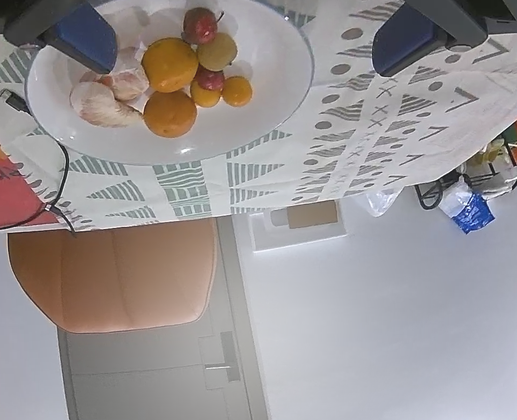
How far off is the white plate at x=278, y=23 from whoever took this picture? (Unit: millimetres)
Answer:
230 mm
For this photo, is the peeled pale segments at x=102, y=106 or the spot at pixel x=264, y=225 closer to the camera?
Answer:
the peeled pale segments at x=102, y=106
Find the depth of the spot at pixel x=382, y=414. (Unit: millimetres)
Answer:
1679 mm
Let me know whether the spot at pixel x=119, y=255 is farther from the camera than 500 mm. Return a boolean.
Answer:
true
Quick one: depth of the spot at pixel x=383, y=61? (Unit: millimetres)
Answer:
118 mm
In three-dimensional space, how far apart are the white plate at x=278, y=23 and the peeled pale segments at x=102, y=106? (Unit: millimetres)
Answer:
132 mm
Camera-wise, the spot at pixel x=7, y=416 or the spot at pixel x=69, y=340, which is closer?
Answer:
the spot at pixel x=7, y=416
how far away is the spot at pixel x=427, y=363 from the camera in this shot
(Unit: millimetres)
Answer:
1778 mm
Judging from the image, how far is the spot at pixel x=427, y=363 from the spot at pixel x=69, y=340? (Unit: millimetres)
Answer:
1712 mm
